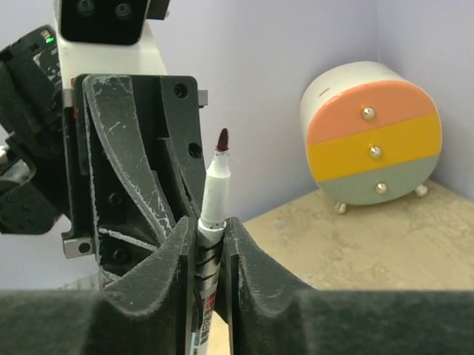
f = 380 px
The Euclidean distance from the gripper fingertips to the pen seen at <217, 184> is 1.3 inches.
